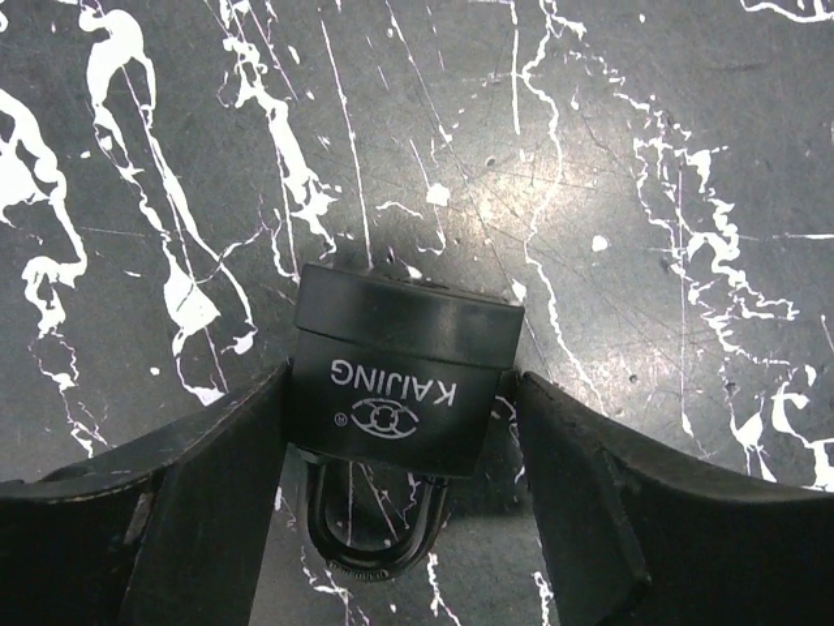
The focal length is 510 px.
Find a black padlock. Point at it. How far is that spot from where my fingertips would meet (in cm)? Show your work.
Where the fingertips would meet: pixel (401, 381), depth ≈ 14.9 cm
Black padlock: pixel (400, 359), depth ≈ 12.4 cm
Forward = object depth − fingertip depth = 12.4 − 14.9 = -2.5 cm
Right of the fingertips ≈ 0.0 cm
Down from the fingertips ≈ -0.9 cm
Distance = √(forward² + right² + down²) = √((-2.5)² + 0.0² + (-0.9)²) = 2.7 cm
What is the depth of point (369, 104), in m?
0.145
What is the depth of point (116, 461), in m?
0.081
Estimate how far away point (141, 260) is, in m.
0.150
